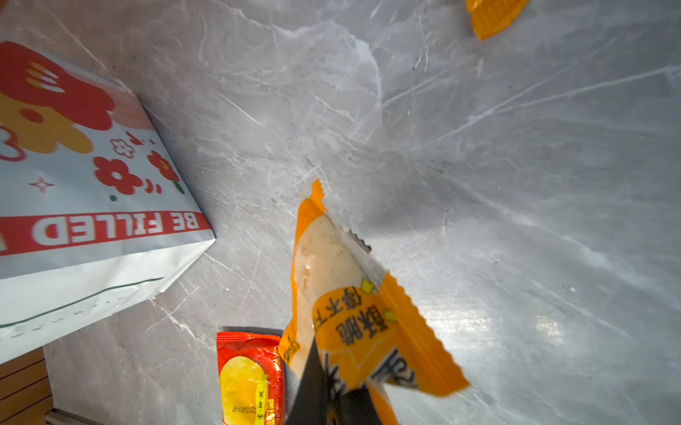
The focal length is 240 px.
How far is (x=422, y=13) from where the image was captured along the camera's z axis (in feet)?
0.55

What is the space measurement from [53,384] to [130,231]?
1.886 ft

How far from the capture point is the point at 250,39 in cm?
22.4

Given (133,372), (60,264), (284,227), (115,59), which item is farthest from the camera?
(133,372)

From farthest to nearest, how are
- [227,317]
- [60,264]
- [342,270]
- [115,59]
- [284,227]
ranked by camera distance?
[115,59]
[227,317]
[284,227]
[60,264]
[342,270]

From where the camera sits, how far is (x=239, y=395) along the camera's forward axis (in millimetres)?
233

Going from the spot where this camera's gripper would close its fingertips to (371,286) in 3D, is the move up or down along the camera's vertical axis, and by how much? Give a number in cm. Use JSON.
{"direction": "up", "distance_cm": 2.5}

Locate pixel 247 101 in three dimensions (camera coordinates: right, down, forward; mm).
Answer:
(-82, -94, 231)

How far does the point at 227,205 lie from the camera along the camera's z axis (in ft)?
0.82

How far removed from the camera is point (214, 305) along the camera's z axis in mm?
271

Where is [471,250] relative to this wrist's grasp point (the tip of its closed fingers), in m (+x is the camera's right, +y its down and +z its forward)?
(0.098, -0.021, 0.072)

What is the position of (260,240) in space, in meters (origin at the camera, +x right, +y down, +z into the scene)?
(-0.071, 0.032, 0.238)

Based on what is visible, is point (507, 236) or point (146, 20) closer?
point (507, 236)

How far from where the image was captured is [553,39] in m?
0.14

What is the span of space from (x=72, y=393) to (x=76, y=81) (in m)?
0.55

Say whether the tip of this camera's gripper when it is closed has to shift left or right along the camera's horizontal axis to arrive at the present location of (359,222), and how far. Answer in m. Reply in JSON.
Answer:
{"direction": "right", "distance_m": 0.023}

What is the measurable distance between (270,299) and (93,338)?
14.93 inches

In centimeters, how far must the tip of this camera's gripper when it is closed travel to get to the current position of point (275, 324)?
16.7

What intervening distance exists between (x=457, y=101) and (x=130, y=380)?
53.2 centimetres

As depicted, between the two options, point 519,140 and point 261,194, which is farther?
point 261,194

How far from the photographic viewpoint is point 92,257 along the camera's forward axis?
162 mm

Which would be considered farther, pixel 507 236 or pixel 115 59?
pixel 115 59

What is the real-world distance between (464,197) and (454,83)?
7.3 centimetres

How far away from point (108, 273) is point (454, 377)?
0.768 ft

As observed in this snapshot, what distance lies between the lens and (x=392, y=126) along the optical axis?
18.1 cm

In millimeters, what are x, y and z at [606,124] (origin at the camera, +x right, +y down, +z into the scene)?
(155, -43, 135)

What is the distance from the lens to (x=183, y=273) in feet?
0.94
